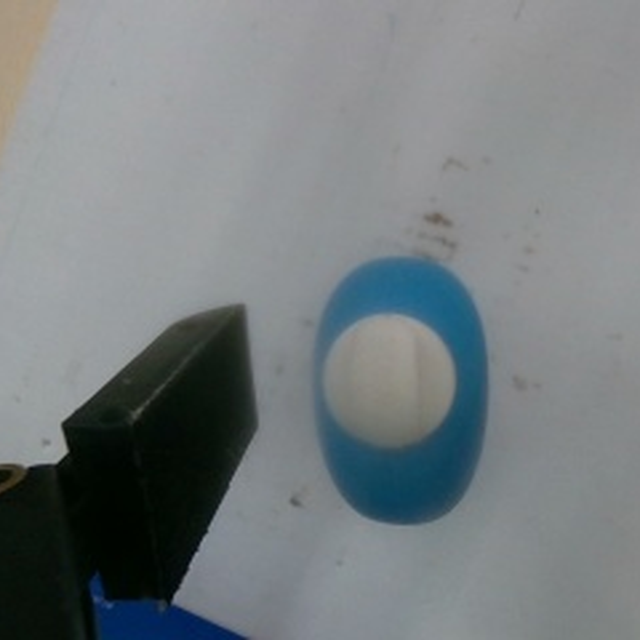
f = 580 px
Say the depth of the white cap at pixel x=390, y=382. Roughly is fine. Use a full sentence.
In this image, the depth of the white cap at pixel x=390, y=382 is roughly 13 centimeters.
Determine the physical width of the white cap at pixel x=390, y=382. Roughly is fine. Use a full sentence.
A grasp on the white cap at pixel x=390, y=382 requires a jaw opening of about 3 centimeters.
